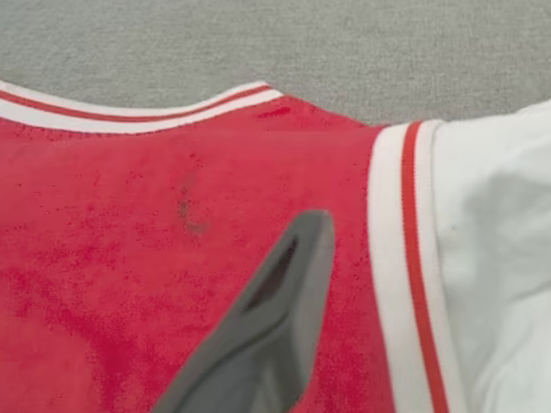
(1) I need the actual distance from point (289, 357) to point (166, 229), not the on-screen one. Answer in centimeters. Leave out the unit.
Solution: 11.1
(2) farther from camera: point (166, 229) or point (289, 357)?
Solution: point (166, 229)
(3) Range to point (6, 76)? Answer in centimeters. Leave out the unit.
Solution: 32.6
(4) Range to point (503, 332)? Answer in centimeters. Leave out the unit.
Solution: 16.2
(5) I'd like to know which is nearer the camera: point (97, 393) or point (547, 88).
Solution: point (97, 393)
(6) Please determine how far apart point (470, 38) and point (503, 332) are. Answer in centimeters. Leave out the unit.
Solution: 16.9
